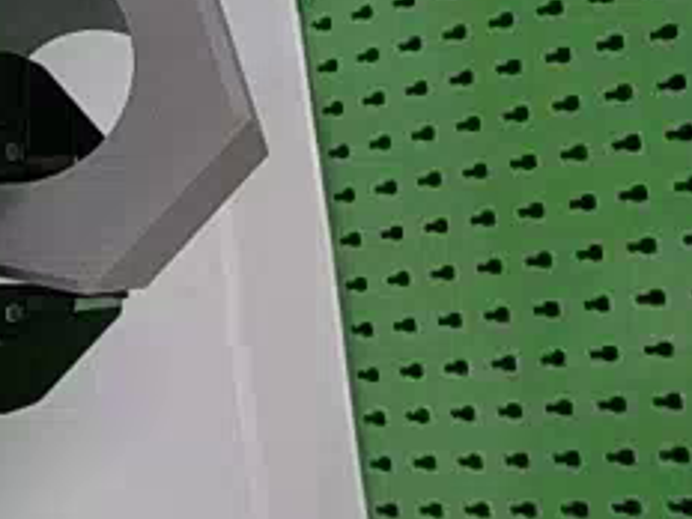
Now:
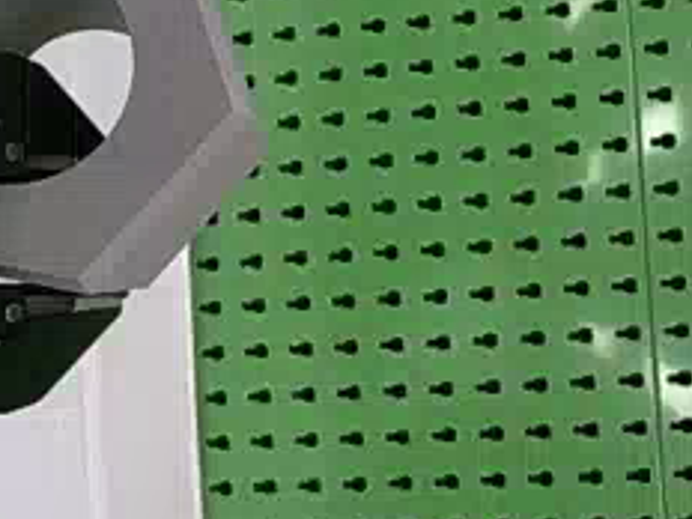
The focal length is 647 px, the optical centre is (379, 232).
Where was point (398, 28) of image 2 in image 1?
[530, 19]
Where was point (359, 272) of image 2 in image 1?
[508, 280]
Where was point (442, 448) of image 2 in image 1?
[616, 473]
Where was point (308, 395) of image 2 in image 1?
[463, 414]
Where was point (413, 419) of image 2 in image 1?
[579, 439]
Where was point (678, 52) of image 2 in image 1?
out of view
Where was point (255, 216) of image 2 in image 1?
[397, 229]
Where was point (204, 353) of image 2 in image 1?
[355, 371]
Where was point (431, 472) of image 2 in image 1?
[604, 501]
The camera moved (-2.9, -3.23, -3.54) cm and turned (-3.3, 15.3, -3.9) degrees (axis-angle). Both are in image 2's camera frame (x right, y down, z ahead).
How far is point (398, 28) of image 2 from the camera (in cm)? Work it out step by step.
In image 1: (530, 19)
Lens distortion: small
Corrected for the turn = (530, 19) rotated by (3.3, -15.3, 3.9) degrees = (371, -12)
Disparity in y = -12 - 28 = -40 px
Pixels from centre = -12 - 232 = -244 px
Depth = (focal length * move down - pixels from centre * move ahead) / disparity = (647 * (-3.23) - (-244) * (-3.54)) / (-40) = (-2089.81 - 863.76) / (-40) = -2953.57 / (-40) = 73.8 cm
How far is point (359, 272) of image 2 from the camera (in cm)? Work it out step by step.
In image 1: (508, 280)
Lens distortion: small
Corrected for the turn = (508, 280) rotated by (3.3, -15.3, 3.9) degrees = (331, 245)
Disparity in x = 331 - 359 = -28 px
Pixels from centre = 331 - 379 = -48 px
Depth = (focal length * move right - pixels from centre * move ahead) / disparity = (647 * (-2.9) - (-48) * (-3.54)) / (-28) = (-1876.3 - 169.92) / (-28) = -2046.22 / (-28) = 73.1 cm
